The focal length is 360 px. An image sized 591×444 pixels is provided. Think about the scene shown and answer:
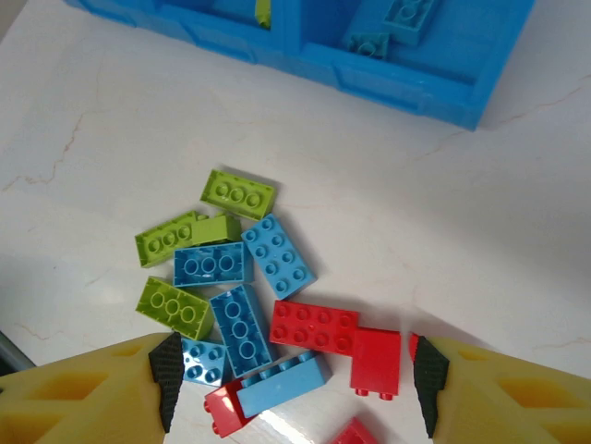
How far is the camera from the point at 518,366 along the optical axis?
73mm

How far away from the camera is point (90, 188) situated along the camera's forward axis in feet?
1.234

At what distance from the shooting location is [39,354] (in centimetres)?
35.0

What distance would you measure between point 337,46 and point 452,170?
151 mm

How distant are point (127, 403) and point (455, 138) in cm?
29.1

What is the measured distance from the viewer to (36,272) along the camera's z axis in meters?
0.372

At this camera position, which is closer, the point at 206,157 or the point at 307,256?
the point at 307,256

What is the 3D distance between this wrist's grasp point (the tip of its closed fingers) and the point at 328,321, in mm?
175

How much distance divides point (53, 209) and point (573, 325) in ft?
1.556

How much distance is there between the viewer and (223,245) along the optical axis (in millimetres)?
295

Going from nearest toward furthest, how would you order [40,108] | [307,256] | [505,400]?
[505,400] → [307,256] → [40,108]

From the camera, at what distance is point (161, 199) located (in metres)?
0.350

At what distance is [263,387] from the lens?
0.838ft

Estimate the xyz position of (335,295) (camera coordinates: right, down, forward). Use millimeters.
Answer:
(33, 58, 286)

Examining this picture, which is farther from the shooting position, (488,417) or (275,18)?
(275,18)

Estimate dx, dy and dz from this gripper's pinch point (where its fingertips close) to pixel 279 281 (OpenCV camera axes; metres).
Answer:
(-0.012, 0.012, 0.184)

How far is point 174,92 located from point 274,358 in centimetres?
28.0

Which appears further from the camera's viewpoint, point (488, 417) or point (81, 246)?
point (81, 246)

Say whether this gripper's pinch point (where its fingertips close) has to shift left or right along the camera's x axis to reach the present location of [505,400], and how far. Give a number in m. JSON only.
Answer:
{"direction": "right", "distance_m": 0.034}

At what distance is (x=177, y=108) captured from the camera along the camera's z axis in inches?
14.49

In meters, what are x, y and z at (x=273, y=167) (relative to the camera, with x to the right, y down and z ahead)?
(-0.018, -0.048, 0.325)

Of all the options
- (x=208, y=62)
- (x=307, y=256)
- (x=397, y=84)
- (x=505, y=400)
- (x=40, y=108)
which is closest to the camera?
(x=505, y=400)

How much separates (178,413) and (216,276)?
11.9 centimetres

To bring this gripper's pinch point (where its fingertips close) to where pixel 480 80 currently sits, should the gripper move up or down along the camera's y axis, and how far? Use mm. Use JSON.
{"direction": "up", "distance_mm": 121}

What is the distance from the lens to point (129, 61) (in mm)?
400

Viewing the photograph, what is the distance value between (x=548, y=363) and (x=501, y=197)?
11.8cm

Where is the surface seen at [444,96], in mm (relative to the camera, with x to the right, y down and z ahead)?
(101, -84, 241)
